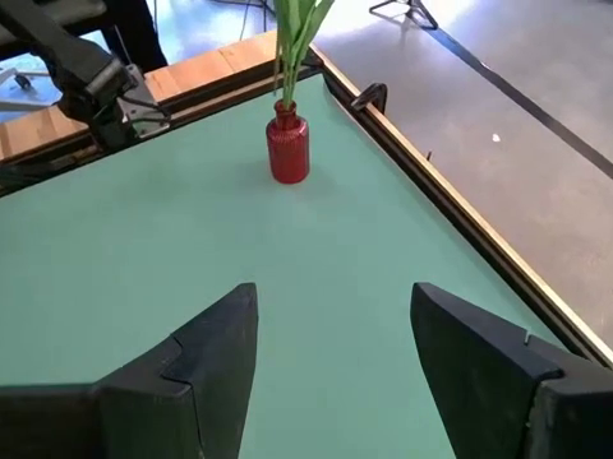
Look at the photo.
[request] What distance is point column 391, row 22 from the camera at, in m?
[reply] 2.391
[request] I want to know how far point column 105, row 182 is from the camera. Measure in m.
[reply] 0.628
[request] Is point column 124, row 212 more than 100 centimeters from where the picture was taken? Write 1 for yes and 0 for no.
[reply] 0
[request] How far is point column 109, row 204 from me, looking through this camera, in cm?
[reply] 60.6
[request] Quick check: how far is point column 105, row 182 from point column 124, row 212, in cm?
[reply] 6.9
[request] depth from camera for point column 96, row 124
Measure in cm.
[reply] 59.9
